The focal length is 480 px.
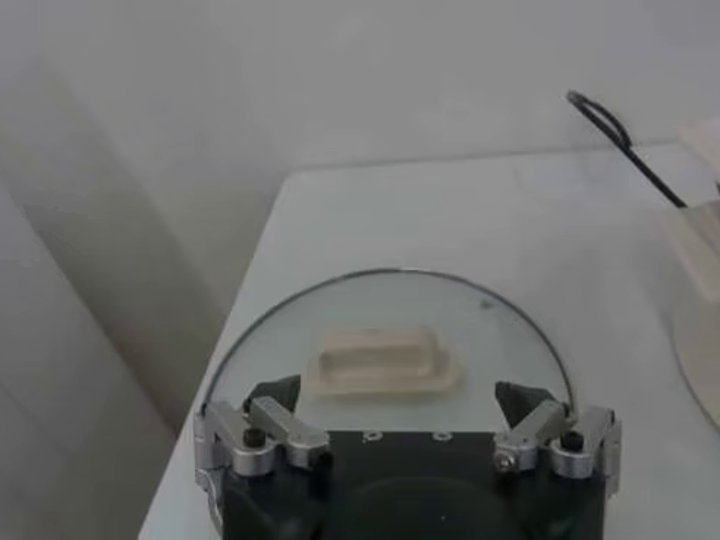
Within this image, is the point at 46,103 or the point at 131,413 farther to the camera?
the point at 131,413

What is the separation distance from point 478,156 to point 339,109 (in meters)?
0.185

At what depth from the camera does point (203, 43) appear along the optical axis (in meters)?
0.548

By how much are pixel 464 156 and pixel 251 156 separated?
0.274m

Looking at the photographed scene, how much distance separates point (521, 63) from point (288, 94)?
27.2 cm

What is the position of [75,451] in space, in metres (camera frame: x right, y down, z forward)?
(-0.353, 0.224, 0.602)

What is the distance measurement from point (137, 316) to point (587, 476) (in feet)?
2.692

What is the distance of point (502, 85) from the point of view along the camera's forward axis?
0.557m

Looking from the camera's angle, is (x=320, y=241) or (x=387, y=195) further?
(x=387, y=195)

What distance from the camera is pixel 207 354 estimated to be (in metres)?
0.883

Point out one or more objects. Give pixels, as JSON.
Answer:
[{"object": "glass lid", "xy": [386, 314]}]

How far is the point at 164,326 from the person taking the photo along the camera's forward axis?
841 millimetres

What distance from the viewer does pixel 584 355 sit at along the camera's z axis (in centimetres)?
36.4

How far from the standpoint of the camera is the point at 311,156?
0.626 metres

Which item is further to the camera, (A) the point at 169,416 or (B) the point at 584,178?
(A) the point at 169,416

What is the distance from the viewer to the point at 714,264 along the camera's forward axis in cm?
24.4

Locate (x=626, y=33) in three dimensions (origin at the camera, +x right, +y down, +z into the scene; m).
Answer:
(0.291, -0.257, 0.513)

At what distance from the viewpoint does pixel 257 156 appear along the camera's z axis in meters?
0.630
